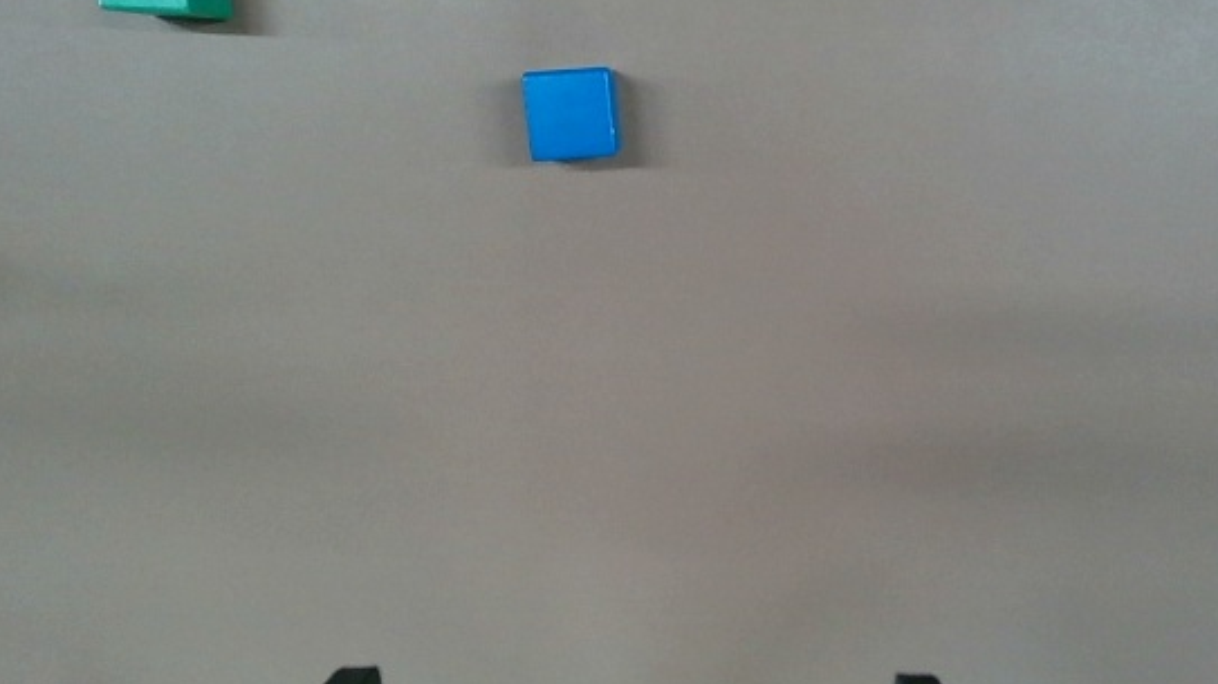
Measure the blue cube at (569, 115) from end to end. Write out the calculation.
True size ≈ 5.4 cm
Endpoints: (525, 118), (617, 112)
Size in the image = √((617 - 525)² + (118 - 112)²) = 92 px
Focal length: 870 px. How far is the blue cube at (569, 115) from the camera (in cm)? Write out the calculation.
Distance from the camera = focal length × true size / size in the image = 870 × 5.4 / 92 = 51.1 cm
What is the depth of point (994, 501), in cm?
63.8
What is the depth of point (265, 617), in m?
0.66
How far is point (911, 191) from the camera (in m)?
0.56
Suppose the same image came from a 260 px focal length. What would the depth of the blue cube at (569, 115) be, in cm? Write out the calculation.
Distance from the camera = focal length × true size / size in the image = 260 × 5.4 / 92 = 15.3 cm
